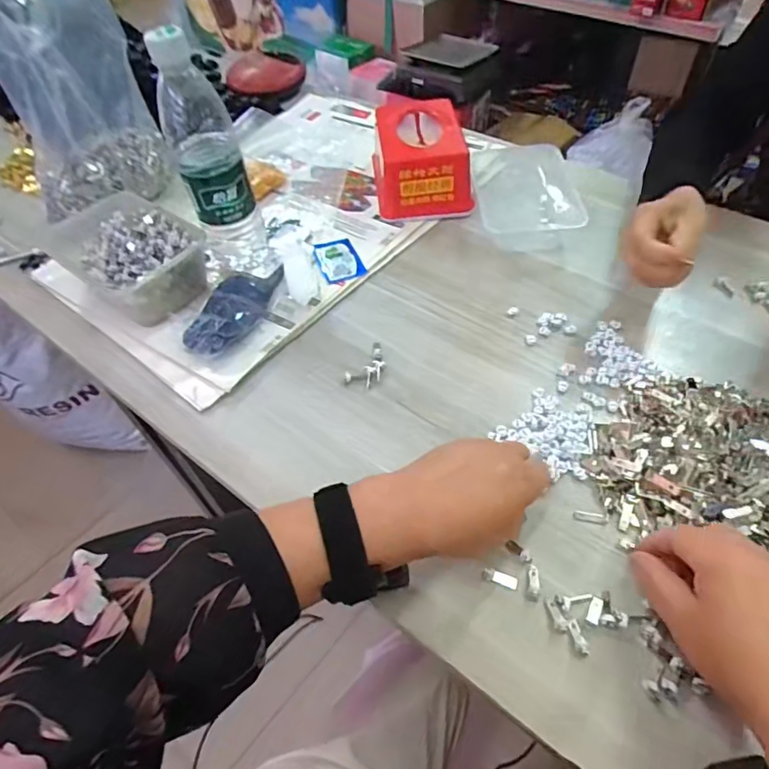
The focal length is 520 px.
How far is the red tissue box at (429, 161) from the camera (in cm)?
63.5
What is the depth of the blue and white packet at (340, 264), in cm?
58.1
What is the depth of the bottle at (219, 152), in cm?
49.3
